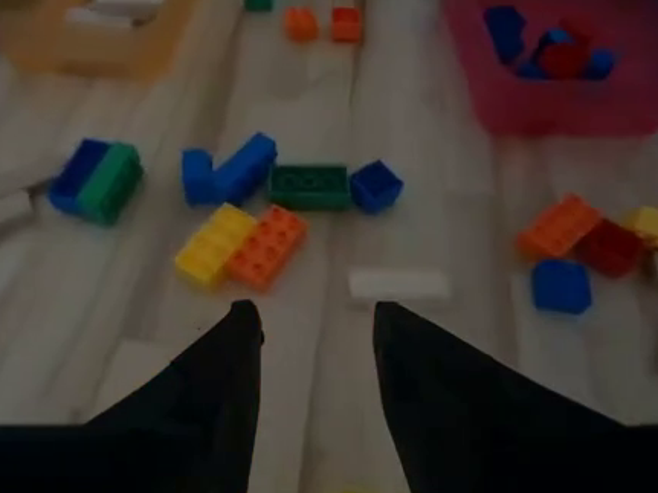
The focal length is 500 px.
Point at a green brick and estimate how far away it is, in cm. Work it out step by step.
Pixel: (112, 183)
Opposite edges: (90, 219), (134, 147)
Span in the image = √((134 − 90)² + (219 − 147)²) = 84 px
True span ≈ 6.7 cm
Depth = focal length × true span / span in the image = 500 × 6.7 / 84 = 39.9 cm
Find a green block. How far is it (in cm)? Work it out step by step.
Pixel: (309, 186)
Opposite edges: (269, 187), (348, 187)
Span in the image = 348 − 269 = 79 px
True span ≈ 6.4 cm
Depth = focal length × true span / span in the image = 500 × 6.4 / 79 = 40.5 cm
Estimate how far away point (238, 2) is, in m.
0.578
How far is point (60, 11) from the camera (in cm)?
55.8
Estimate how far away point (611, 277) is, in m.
0.376
